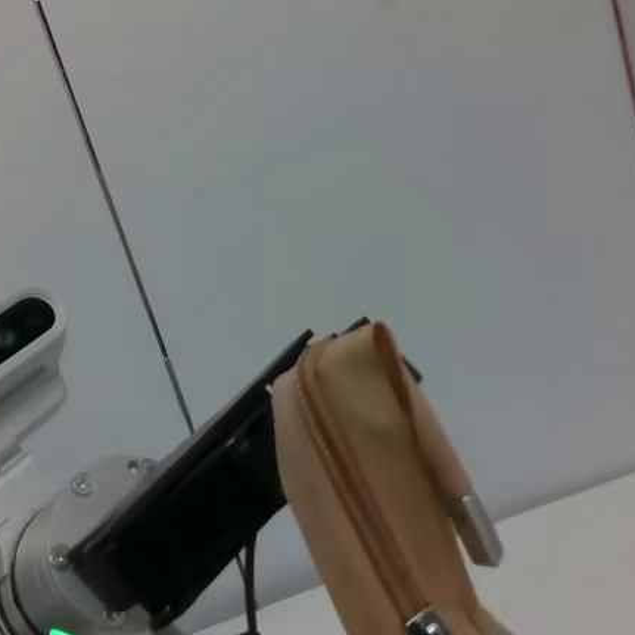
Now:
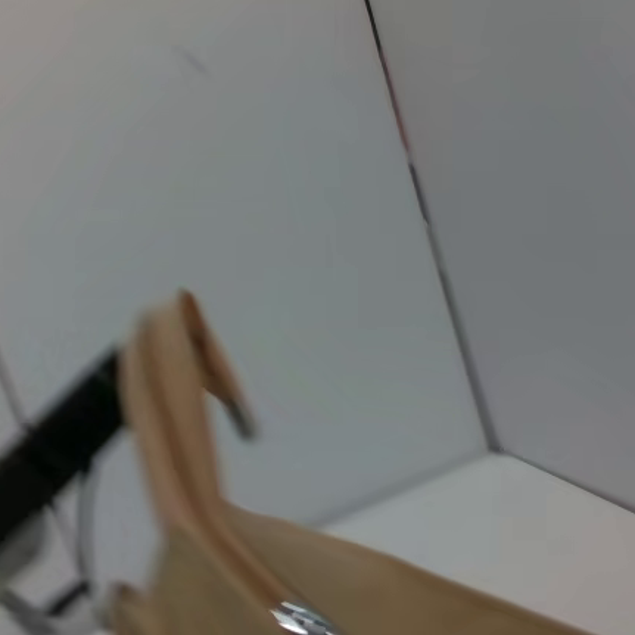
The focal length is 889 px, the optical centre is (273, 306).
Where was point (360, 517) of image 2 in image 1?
[547, 519]
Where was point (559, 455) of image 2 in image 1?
out of view
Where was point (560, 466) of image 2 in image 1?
out of view
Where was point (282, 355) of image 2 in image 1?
[465, 332]
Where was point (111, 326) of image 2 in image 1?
[276, 293]
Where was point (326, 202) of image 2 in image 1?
[529, 156]
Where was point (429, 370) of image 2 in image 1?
out of view
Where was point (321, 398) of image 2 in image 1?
[509, 382]
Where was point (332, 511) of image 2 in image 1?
[514, 508]
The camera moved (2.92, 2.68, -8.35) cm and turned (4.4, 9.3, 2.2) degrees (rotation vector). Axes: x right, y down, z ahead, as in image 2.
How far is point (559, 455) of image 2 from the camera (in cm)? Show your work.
Same point in image 1: out of view, so can't triangulate
Estimated depth ≈ 76.1 cm
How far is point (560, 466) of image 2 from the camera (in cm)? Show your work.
Same point in image 1: out of view, so can't triangulate
Estimated depth ≈ 76.4 cm
